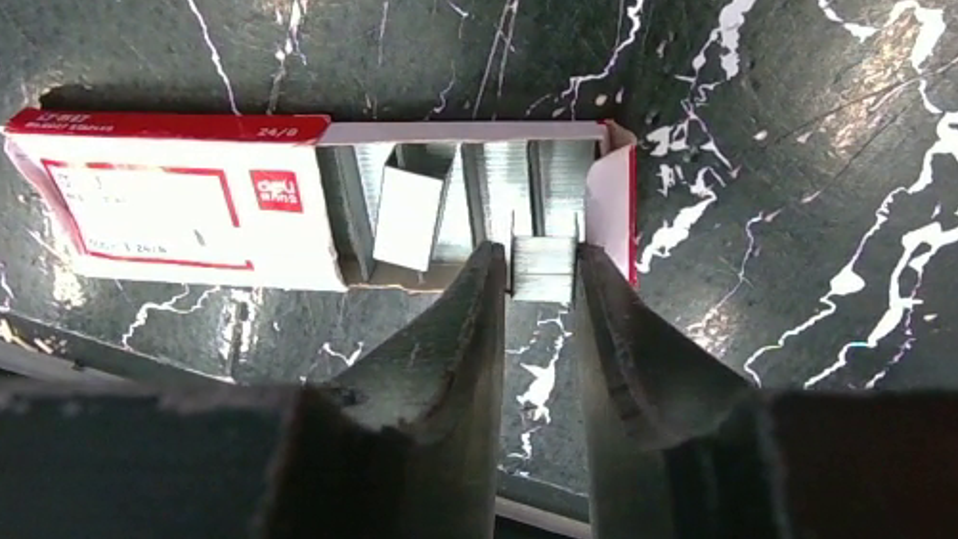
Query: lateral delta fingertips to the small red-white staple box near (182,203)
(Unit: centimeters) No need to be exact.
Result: Maybe 8 centimeters to the left.
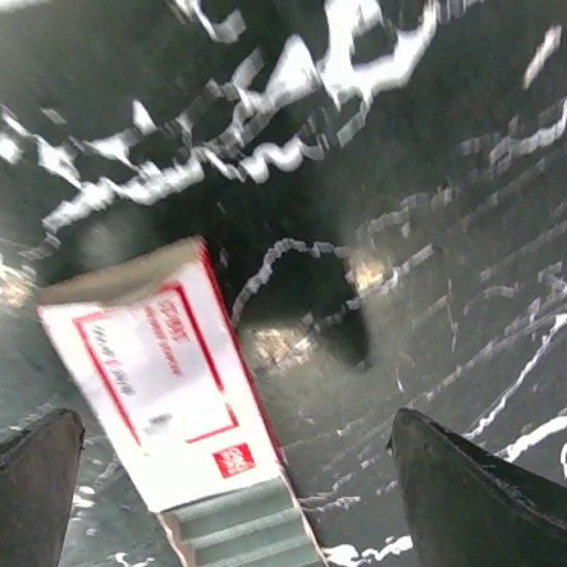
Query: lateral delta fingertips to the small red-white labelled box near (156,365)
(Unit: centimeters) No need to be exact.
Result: Maybe 2 centimeters to the left.
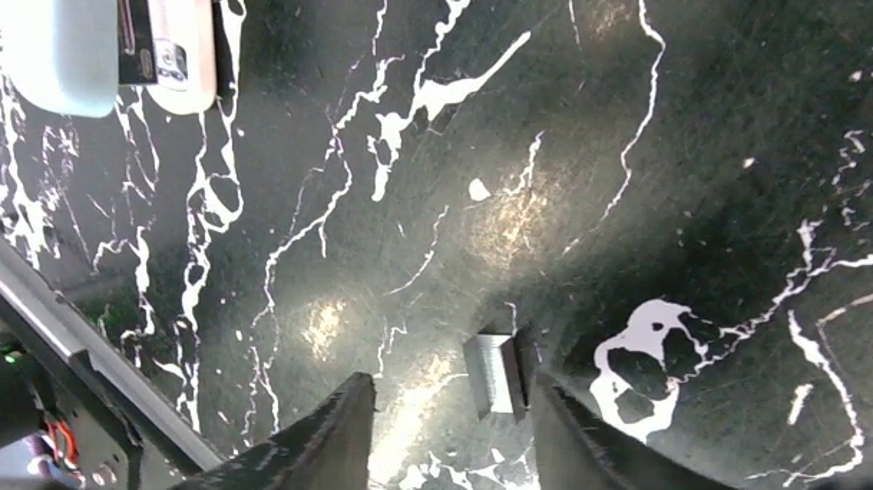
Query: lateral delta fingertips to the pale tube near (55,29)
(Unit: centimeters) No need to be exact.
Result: Maybe 10 centimeters to the left.
